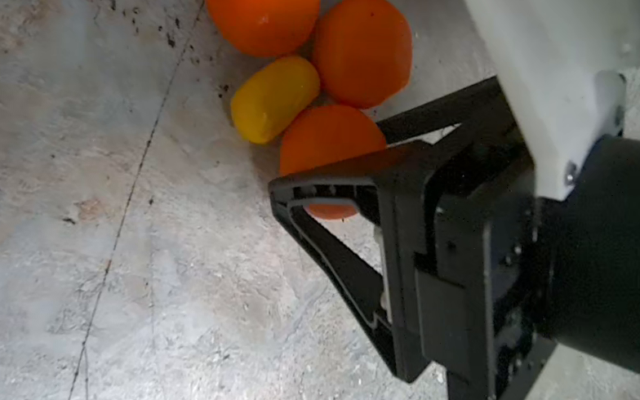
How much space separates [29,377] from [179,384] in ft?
0.163

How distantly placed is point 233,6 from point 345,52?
0.047m

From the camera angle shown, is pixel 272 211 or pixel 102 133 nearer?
pixel 102 133

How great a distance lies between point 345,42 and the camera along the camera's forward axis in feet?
0.679

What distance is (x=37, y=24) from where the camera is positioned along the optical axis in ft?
0.557

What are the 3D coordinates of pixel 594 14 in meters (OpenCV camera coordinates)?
(0.067, -0.043, 0.130)

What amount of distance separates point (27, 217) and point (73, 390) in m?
0.054

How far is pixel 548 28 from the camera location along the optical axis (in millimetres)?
134

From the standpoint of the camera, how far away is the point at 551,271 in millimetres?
138

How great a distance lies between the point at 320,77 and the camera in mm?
216

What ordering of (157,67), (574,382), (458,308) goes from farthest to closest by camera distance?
(574,382) > (157,67) > (458,308)

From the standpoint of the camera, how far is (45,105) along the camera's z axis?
0.568 feet

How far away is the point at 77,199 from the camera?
18.1 cm

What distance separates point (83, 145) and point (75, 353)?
0.063m

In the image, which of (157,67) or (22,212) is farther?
(157,67)

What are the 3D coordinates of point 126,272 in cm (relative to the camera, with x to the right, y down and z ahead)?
(-6.6, 2.2, 19.1)

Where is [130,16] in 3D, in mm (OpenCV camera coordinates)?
(-65, -60, 186)

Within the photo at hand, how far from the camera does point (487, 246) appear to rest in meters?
0.120

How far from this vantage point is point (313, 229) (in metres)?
0.197

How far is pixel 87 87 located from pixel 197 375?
10.4 cm

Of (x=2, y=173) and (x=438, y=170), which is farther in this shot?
(x=2, y=173)

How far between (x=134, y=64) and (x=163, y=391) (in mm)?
108

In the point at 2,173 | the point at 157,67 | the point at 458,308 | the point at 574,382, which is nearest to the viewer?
the point at 458,308
